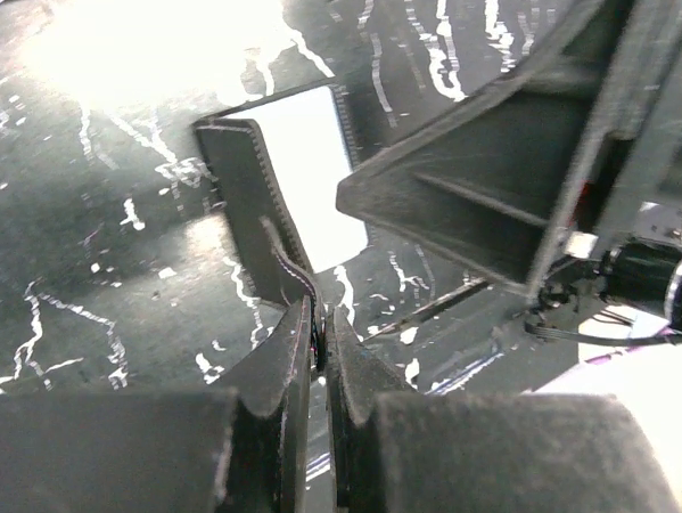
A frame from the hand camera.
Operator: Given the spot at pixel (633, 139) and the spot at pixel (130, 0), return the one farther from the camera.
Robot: spot at pixel (130, 0)
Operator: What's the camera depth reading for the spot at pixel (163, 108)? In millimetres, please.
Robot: 214
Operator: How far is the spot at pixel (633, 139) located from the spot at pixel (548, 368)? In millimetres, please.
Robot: 328
